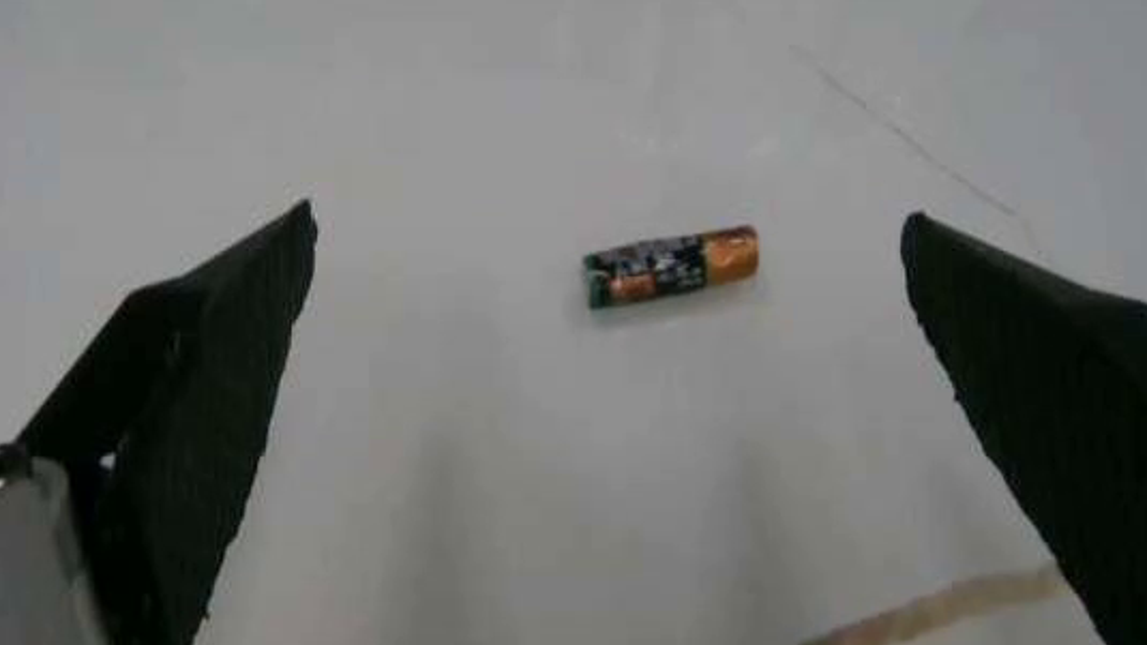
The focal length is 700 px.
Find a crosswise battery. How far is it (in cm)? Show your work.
Position in the image: (672, 266)
Edge pixels: (586, 282), (756, 250)
Apparent size = sqrt((756 - 586)**2 + (282 - 250)**2) = 173 px
True size ~ 4.4 cm
Depth = focal length * true size / apparent size = 700 * 4.4 / 173 = 17.8 cm
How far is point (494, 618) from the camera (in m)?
0.13
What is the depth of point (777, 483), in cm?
14.8
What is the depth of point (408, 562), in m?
0.14
